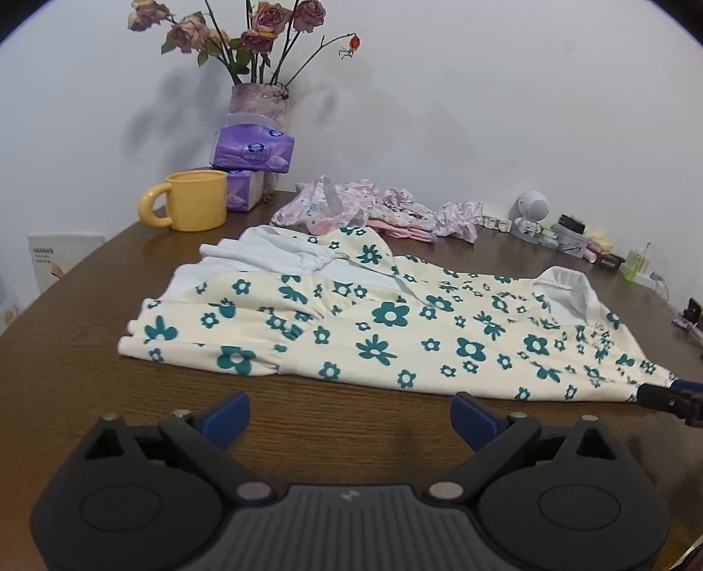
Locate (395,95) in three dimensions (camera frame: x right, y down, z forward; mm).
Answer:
(99, -507, 614)

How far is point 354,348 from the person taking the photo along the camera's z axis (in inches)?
9.40

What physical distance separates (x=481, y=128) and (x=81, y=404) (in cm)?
87.2

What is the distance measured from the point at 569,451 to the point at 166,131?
90.3 cm

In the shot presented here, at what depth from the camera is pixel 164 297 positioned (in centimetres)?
26.9

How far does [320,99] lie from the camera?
0.615m

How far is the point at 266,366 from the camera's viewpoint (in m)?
0.213

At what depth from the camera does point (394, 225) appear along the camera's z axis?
0.519 metres

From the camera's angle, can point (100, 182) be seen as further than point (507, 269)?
Yes

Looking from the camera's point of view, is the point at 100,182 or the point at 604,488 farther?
the point at 100,182

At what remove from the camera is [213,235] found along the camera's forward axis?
417 millimetres

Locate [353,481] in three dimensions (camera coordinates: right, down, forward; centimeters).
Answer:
(0.1, 8.7, 15.9)

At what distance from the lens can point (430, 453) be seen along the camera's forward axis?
182 millimetres

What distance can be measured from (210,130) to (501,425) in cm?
81.6

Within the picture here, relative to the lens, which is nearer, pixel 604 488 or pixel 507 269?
pixel 604 488

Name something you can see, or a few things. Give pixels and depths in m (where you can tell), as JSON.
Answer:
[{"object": "yellow mug", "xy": [189, 200], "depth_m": 0.394}, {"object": "brown wooden table", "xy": [66, 374]}, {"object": "crumpled pink floral garment", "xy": [351, 209], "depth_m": 0.453}]

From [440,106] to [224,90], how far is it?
1.663 ft

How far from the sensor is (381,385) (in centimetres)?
22.0
